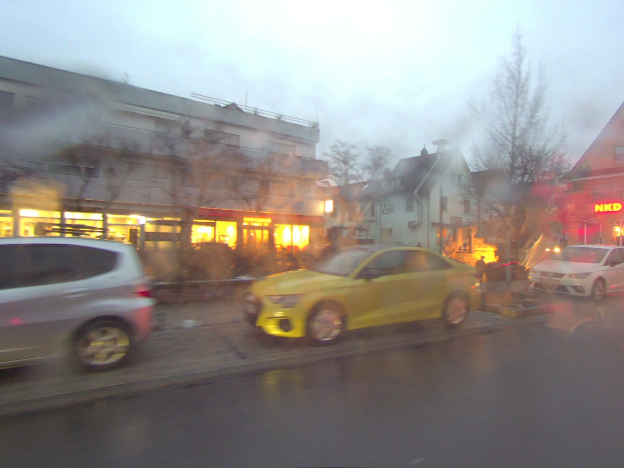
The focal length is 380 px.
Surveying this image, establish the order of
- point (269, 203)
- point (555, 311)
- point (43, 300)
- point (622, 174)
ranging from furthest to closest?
1. point (622, 174)
2. point (269, 203)
3. point (555, 311)
4. point (43, 300)

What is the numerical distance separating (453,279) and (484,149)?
4324mm

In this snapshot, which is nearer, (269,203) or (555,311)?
(555,311)

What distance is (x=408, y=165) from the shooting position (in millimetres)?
41586

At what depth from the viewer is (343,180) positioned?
39.0 ft

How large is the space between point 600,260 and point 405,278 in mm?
7266

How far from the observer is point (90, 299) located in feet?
14.9

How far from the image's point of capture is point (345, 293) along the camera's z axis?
18.9 feet

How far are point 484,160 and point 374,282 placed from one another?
545 centimetres

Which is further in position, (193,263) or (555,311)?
(193,263)

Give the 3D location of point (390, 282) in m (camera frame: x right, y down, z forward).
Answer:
(1.27, 0.75, 6.13)

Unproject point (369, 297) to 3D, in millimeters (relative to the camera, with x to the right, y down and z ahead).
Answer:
(900, 958, 5942)

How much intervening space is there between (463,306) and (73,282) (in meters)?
5.96

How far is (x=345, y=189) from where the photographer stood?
12594mm

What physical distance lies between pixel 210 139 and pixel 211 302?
3899mm

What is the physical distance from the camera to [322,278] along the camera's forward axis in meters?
5.79

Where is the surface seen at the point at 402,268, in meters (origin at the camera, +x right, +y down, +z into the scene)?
(1.51, 0.55, 6.30)

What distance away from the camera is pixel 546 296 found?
29.0ft

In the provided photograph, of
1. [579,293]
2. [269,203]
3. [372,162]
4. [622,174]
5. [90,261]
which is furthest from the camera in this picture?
[622,174]

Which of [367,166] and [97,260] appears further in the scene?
[367,166]

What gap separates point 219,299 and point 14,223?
17598 mm

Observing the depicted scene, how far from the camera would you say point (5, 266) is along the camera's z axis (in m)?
4.95

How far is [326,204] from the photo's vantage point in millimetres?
29066
